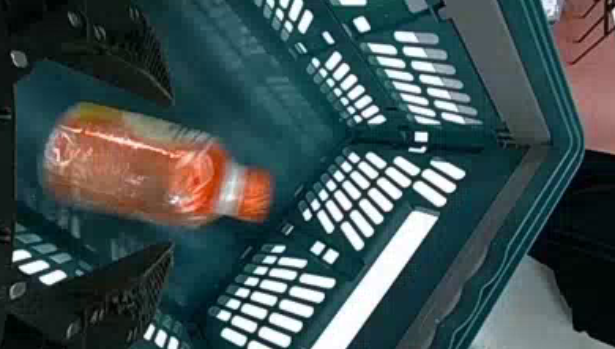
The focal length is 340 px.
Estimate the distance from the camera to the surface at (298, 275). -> 12.2 inches
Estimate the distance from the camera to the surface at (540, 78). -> 7.8 inches
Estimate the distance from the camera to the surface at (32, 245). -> 11.1 inches
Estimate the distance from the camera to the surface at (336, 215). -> 13.1 inches
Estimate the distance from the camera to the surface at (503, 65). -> 8.1 inches
